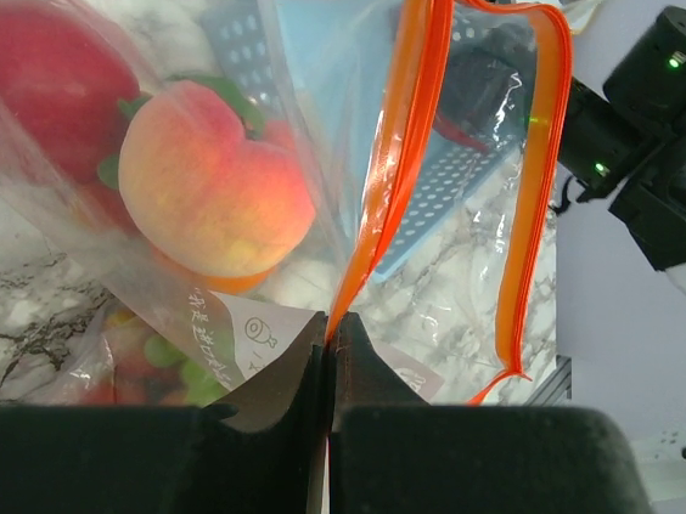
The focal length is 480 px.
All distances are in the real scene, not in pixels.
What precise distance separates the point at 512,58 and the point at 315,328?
1.012ft

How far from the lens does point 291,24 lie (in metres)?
0.315

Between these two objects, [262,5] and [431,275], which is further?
[431,275]

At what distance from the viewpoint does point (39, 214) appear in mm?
257

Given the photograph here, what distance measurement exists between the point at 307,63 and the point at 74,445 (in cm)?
31.9

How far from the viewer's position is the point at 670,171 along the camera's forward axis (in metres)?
0.322

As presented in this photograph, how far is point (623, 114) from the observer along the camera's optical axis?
0.324 m

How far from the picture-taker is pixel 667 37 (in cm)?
28.7

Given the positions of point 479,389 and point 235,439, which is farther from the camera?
point 479,389

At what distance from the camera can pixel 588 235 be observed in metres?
0.809

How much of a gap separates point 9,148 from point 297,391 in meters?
0.232

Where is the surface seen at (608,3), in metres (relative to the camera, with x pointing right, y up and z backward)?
(0.398, 0.381, -0.700)

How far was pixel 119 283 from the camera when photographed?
264 mm

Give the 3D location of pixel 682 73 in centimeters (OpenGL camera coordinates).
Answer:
(21.4, 11.5, -29.1)

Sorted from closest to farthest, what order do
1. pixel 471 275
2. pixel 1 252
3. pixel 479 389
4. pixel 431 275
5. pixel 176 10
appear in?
pixel 1 252 < pixel 176 10 < pixel 431 275 < pixel 471 275 < pixel 479 389

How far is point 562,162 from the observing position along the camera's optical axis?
369mm

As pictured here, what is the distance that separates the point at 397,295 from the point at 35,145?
1.133 feet

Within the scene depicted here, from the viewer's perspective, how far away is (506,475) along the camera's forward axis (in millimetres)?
30

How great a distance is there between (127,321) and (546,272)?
69.9 centimetres

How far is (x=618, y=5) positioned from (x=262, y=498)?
86.4 centimetres

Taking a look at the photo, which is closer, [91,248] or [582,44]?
[91,248]

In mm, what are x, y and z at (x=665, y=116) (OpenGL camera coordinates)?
(216, 94, -311)

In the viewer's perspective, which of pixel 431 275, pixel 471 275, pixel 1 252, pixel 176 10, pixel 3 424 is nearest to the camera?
pixel 3 424
